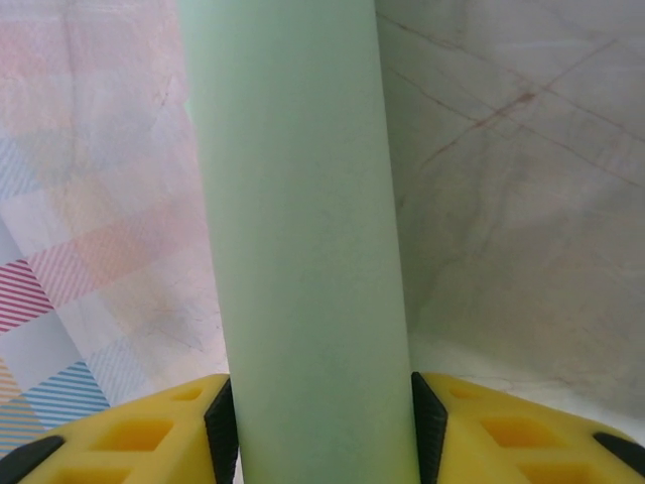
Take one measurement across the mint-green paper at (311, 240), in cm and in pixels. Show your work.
Real span ≈ 3.5 cm
Edge pixels: (212, 250), (395, 232)
Span in the image = √((395 - 212)² + (250 - 232)²) = 184 px
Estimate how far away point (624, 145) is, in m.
0.065
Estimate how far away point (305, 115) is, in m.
0.065
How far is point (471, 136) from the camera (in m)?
0.080
